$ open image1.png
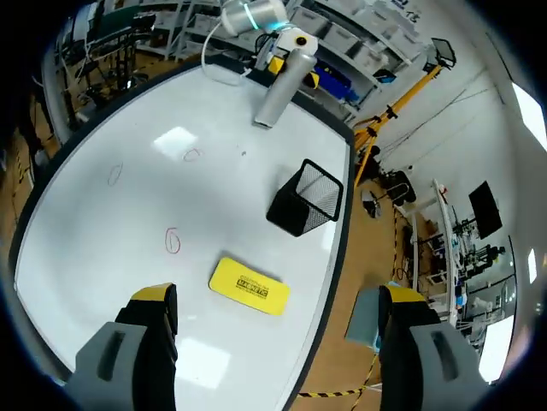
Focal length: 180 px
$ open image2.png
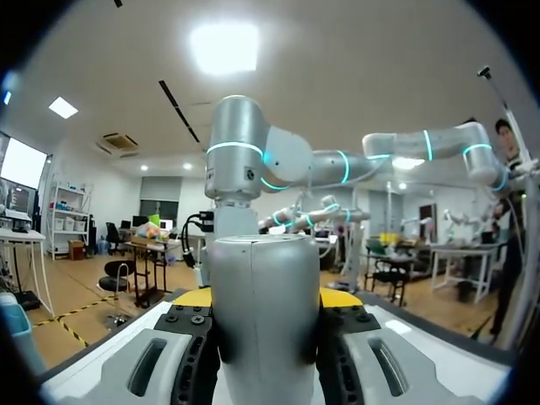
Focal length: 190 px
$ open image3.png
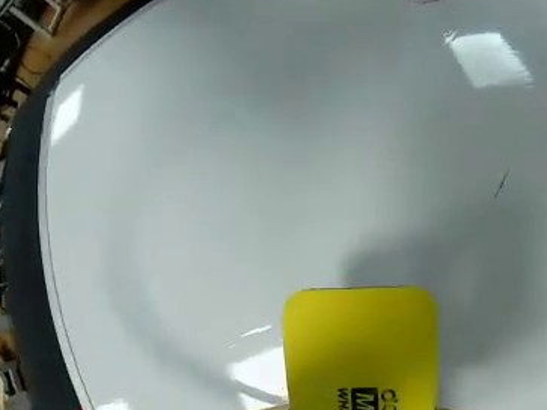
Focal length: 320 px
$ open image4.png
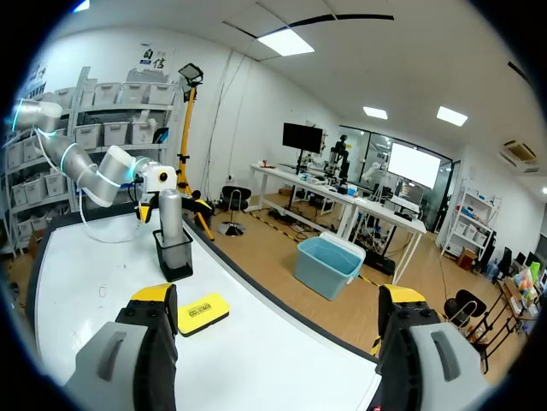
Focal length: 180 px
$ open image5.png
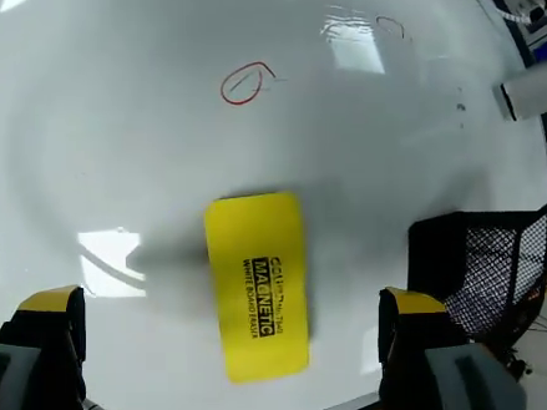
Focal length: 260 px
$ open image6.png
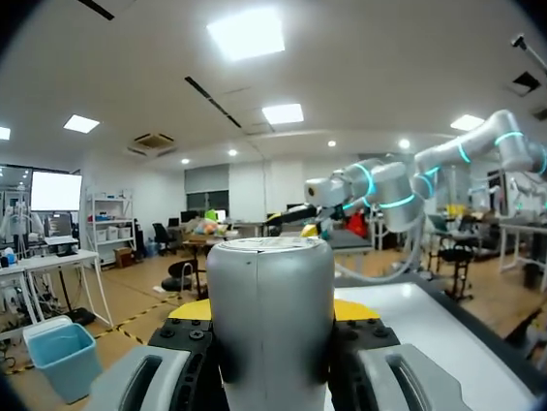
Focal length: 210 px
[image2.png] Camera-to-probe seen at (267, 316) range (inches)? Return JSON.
{"answer_in": 2.5}
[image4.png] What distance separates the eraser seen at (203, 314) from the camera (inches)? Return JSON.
{"answer_in": 10.2}
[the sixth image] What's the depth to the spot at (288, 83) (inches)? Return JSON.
{"answer_in": 90.8}
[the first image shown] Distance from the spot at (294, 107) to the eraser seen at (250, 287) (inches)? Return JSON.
{"answer_in": 20.8}
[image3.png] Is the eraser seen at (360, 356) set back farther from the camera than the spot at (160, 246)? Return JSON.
{"answer": false}
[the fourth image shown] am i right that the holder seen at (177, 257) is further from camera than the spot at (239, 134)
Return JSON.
{"answer": false}
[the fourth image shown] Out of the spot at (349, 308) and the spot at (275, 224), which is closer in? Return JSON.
{"answer": "spot at (349, 308)"}
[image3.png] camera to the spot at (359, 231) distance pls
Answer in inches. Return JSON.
{"answer_in": 6.2}
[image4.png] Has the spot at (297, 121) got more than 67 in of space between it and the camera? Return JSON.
{"answer": true}
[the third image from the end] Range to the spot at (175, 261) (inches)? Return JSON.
{"answer_in": 13.2}
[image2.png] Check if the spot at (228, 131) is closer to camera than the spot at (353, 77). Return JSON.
{"answer": true}
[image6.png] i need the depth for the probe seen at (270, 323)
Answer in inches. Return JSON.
{"answer_in": 2.4}
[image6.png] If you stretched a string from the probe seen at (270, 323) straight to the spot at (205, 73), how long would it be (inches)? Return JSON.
{"answer_in": 100.1}
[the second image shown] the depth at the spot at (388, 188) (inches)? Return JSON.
{"answer_in": 171.3}
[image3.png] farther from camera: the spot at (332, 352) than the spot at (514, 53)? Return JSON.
{"answer": false}
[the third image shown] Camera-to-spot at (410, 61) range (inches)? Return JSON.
{"answer_in": 6.9}
